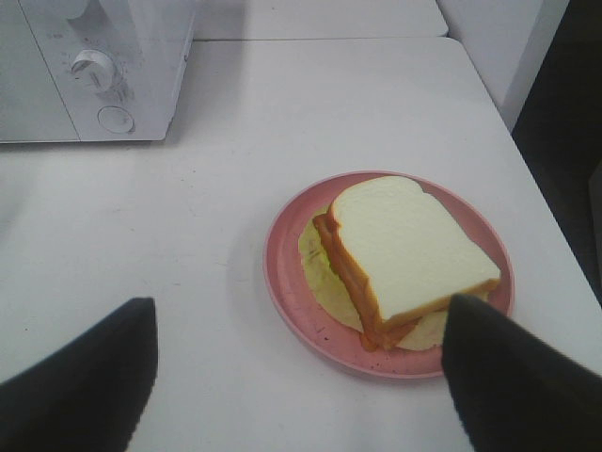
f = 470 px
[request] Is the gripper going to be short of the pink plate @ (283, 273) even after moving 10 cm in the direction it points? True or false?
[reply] true
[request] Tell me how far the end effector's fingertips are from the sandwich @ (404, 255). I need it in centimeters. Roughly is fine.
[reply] 27 cm
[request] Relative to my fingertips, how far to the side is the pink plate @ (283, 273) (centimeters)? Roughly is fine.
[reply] left by 1 cm
